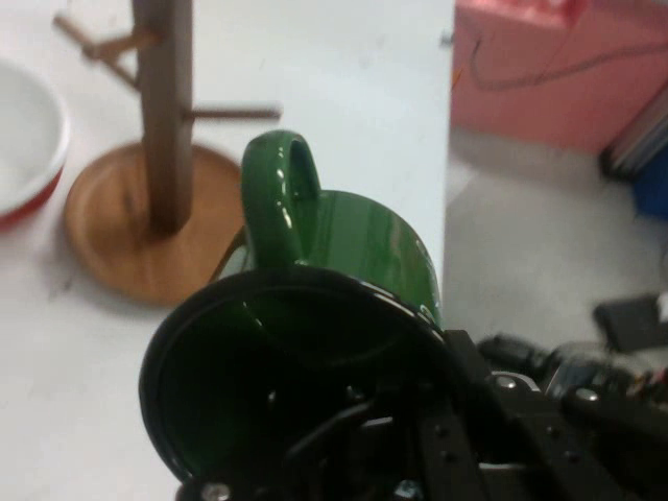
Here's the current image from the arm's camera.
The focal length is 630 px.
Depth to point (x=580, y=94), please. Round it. 1.39 m
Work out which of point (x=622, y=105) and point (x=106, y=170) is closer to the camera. point (x=106, y=170)
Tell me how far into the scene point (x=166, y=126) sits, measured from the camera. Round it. 0.37 m
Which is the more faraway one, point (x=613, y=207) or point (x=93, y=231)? point (x=613, y=207)
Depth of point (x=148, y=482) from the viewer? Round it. 0.40 m
